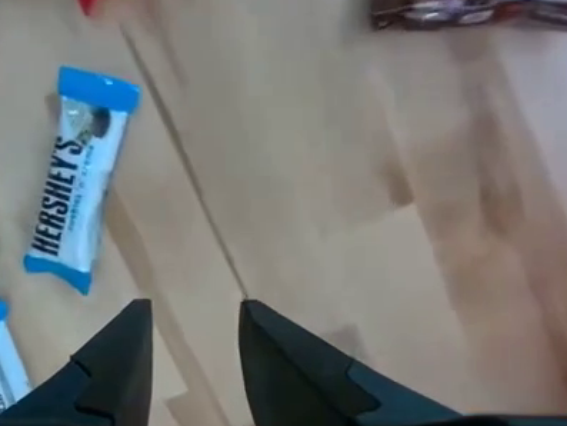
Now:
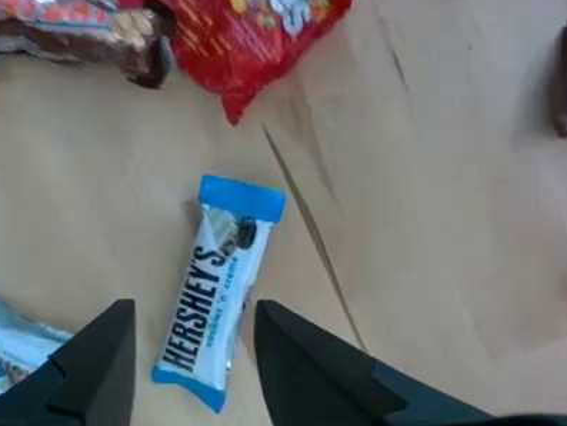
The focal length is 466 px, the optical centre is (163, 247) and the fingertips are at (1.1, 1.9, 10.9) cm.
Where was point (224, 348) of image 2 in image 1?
[85, 232]
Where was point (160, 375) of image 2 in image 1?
[32, 263]
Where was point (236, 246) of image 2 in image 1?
[92, 135]
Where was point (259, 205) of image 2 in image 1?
[114, 97]
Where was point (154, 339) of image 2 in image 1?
[24, 229]
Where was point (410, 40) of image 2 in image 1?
out of view
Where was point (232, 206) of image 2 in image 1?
[88, 98]
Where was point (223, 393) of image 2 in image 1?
[88, 275]
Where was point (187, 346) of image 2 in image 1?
[52, 232]
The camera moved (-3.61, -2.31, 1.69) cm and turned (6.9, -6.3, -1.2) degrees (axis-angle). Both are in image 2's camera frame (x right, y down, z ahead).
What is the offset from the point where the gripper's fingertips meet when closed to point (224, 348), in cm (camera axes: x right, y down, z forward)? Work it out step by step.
Same point in image 1: (85, 232)
Lens distortion: small
Without the rotation = (85, 232) rotated by (-6.9, 6.3, 1.2) degrees = (137, 287)
Shift in x = 137 - 224 = -87 px
Pixels from centre = 137 - 163 = -26 px
Depth = (focal length × move right - pixels from centre × move ahead) / shift = (466 × (-3.61) - (-26) × 1.69) / (-87) = (-1682.26 - (-43.94)) / (-87) = -1638.32 / (-87) = 18.8 cm
Right of the camera = (x - centre x) × depth / focal length = (224 - 163) × 18.8 / 466 = 2.5 cm
Down from the camera = (y - centre y) × depth / focal length = (348 - 247) × 18.8 / 466 = 4.1 cm
From the fingertips = (right, down, depth) - fingertips = (2.5, 4.1, 18.8) - (1.1, 1.9, 10.9) = (1.4, 2.2, 7.9) cm
Between the fingers? no
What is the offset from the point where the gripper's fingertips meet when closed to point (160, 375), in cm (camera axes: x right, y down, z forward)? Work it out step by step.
Same point in image 1: (32, 263)
Lens distortion: small
Without the rotation = (32, 263) rotated by (-6.9, 6.3, 1.2) degrees = (84, 316)
Shift in x = 84 - 160 = -76 px
Pixels from centre = 84 - 163 = -79 px
Depth = (focal length × move right - pixels from centre × move ahead) / shift = (466 × (-3.61) - (-79) × 1.69) / (-76) = (-1682.26 - (-133.51)) / (-76) = -1548.75 / (-76) = 20.4 cm
Right of the camera = (x - centre x) × depth / focal length = (160 - 163) × 20.4 / 466 = -0.1 cm
Down from the camera = (y - centre y) × depth / focal length = (375 - 247) × 20.4 / 466 = 5.6 cm
From the fingertips = (right, down, depth) - fingertips = (-0.1, 5.6, 20.4) - (1.1, 1.9, 10.9) = (-1.2, 3.7, 9.5) cm
Between the fingers? no
